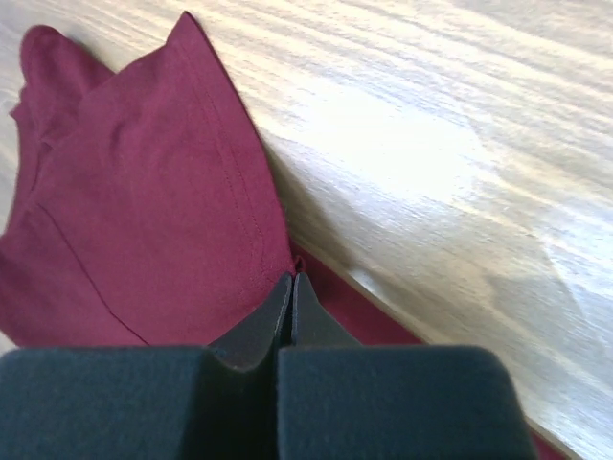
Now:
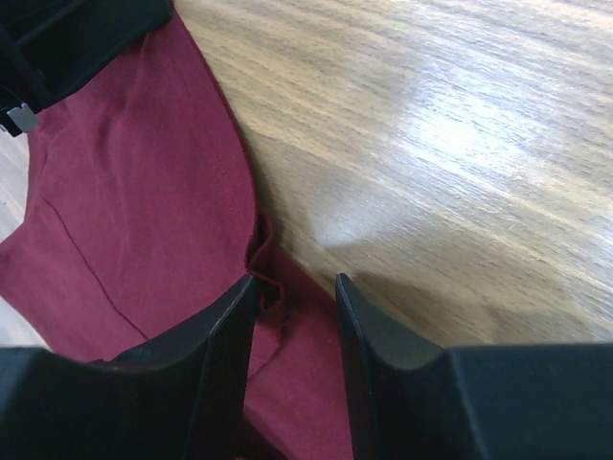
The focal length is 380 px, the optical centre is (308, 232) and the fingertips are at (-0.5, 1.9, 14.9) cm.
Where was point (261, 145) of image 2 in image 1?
[280, 146]
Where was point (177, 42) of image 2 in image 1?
[204, 62]
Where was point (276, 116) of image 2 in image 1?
[296, 121]
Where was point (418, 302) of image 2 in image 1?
[426, 278]
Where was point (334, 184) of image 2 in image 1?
[351, 179]
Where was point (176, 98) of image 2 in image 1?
[202, 113]
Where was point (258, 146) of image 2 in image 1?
[277, 147]
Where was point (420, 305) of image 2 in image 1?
[428, 280]
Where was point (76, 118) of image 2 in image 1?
[86, 123]
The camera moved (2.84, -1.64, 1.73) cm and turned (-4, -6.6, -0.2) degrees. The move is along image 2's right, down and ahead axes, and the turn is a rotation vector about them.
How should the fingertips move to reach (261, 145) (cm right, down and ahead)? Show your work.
In image 1: (280, 146)
Lens distortion: small
Corrected for the turn = (280, 146) rotated by (4, 6.6, 0.2) degrees = (324, 118)
Parallax in x = 324 - 261 = 63 px
Pixels from centre = 324 - 308 = 16 px
Depth = (focal length * move right - pixels from centre * move ahead) / parallax = (380 * 2.84 - 16 * 1.73) / 63 = (1079.2 - 27.68) / 63 = 1051.52 / 63 = 16.7 cm
Right of the camera = (x - centre x) * depth / focal length = (261 - 308) * 16.7 / 380 = -2.1 cm
Down from the camera = (y - centre y) * depth / focal length = (145 - 232) * 16.7 / 380 = -3.8 cm
From the fingertips = (right, down, depth) - fingertips = (-2.1, -3.8, 16.7) - (-0.5, 1.9, 14.9) = (-1.6, -5.7, 1.8) cm
Between the fingers? no
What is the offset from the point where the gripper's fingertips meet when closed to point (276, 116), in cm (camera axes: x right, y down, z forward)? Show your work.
In image 1: (296, 121)
Lens distortion: small
Corrected for the turn = (296, 121) rotated by (4, 6.6, 0.2) degrees = (341, 91)
Parallax in x = 341 - 276 = 65 px
Pixels from centre = 341 - 308 = 33 px
Depth = (focal length * move right - pixels from centre * move ahead) / parallax = (380 * 2.84 - 33 * 1.73) / 65 = (1079.2 - 57.09) / 65 = 1022.11 / 65 = 15.7 cm
Right of the camera = (x - centre x) * depth / focal length = (276 - 308) * 15.7 / 380 = -1.3 cm
Down from the camera = (y - centre y) * depth / focal length = (116 - 232) * 15.7 / 380 = -4.8 cm
From the fingertips = (right, down, depth) - fingertips = (-1.3, -4.8, 15.7) - (-0.5, 1.9, 14.9) = (-0.8, -6.7, 0.8) cm
Between the fingers? no
